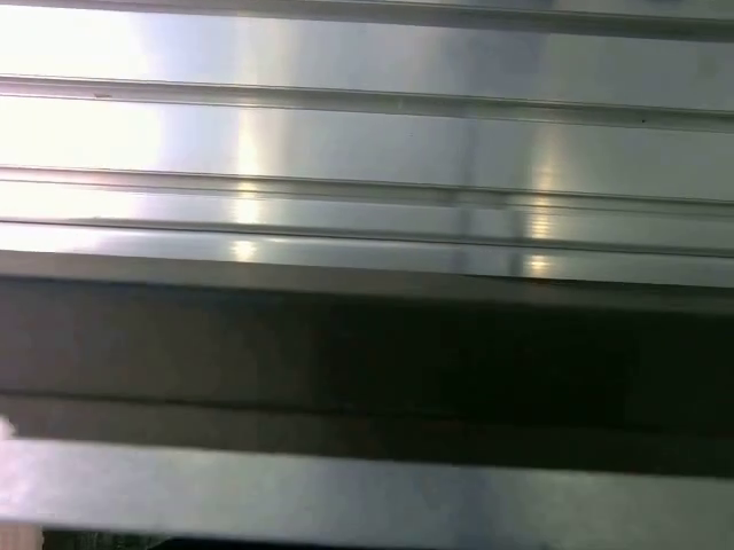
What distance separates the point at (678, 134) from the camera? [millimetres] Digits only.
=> 197
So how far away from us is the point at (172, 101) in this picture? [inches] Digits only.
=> 7.8
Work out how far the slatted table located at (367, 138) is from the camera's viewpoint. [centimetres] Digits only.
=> 20.1
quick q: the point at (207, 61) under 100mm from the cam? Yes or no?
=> No.
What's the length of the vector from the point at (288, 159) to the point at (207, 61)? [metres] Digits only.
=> 0.054
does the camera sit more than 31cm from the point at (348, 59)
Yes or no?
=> No.
